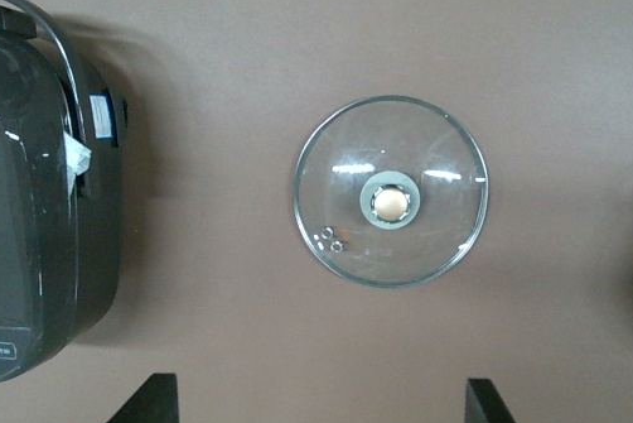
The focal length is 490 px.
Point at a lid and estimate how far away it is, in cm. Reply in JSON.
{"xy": [392, 183], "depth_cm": 56.1}
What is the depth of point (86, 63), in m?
0.510
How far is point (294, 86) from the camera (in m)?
0.586
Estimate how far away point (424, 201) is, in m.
0.608
